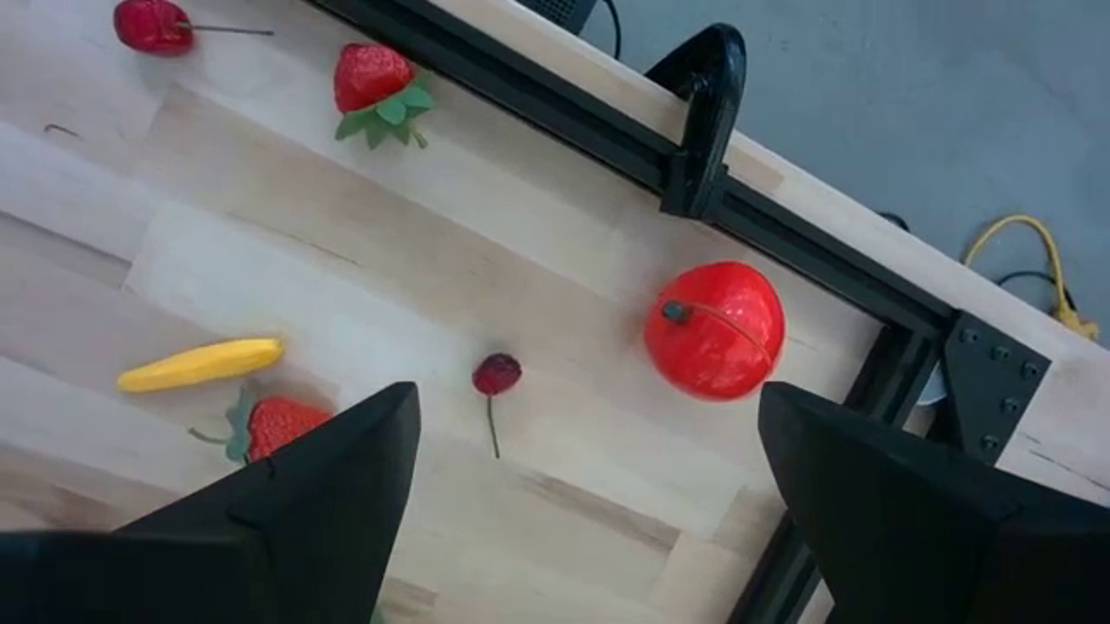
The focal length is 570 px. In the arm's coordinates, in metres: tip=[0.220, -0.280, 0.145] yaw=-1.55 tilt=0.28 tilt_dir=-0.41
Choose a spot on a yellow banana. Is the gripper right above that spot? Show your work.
Yellow banana: pixel (229, 357)
Going straight down, the gripper lands at: (534, 317)
Gap right in the picture ≈ -0.128 m
Gap up in the picture ≈ -0.014 m
Picture right, in the arm's axes = (cos(yaw), sin(yaw)) = (cos(-1.55), sin(-1.55)) = (0.021, -1.000)
Picture up, in the arm's axes = (-sin(yaw), cos(yaw)) = (1.000, 0.021)
Move = gap right × picture right + gap up × picture up = -0.128 × (0.021, -1.000) + (-0.014) × (1.000, 0.021) = (-0.017, 0.128) m
Target = tip + move = (0.220, -0.280) + (-0.017, 0.128) = (0.203, -0.152) m
Distance to move = √((-0.017)² + 0.128²) = 0.129 m
Lined up (within 0.02 m)? 0.129 ≥ 0.02, so no
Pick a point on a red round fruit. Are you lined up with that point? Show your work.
Red round fruit: pixel (715, 330)
Going straight down, the gripper lands at: (534, 317)
Gap right in the picture ≈ 0.067 m
Gap up in the picture ≈ -0.001 m
Picture right, in the arm's axes = (cos(yaw), sin(yaw)) = (cos(-1.55), sin(-1.55)) = (0.021, -1.000)
Picture up, in the arm's axes = (-sin(yaw), cos(yaw)) = (1.000, 0.021)
Move = gap right × picture right + gap up × picture up = 0.067 × (0.021, -1.000) + (-0.001) × (1.000, 0.021) = (0.000, -0.067) m
Target = tip + move = (0.220, -0.280) + (0.000, -0.067) = (0.220, -0.347) m
Distance to move = √(0.000² + (-0.067)²) = 0.067 m
Lined up (within 0.02 m)? 0.067 ≥ 0.02, so no
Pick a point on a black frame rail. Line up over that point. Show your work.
Black frame rail: pixel (933, 335)
Going straight down, the gripper lands at: (534, 317)
Gap right in the picture ≈ 0.191 m
Gap up in the picture ≈ -0.010 m
Picture right, in the arm's axes = (cos(yaw), sin(yaw)) = (cos(-1.55), sin(-1.55)) = (0.021, -1.000)
Picture up, in the arm's axes = (-sin(yaw), cos(yaw)) = (1.000, 0.021)
Move = gap right × picture right + gap up × picture up = 0.191 × (0.021, -1.000) + (-0.010) × (1.000, 0.021) = (-0.006, -0.191) m
Target = tip + move = (0.220, -0.280) + (-0.006, -0.191) = (0.214, -0.471) m
Distance to move = √((-0.006)² + (-0.191)²) = 0.191 m
Lined up already (within 0.02 m)? 0.191 ≥ 0.02, so no
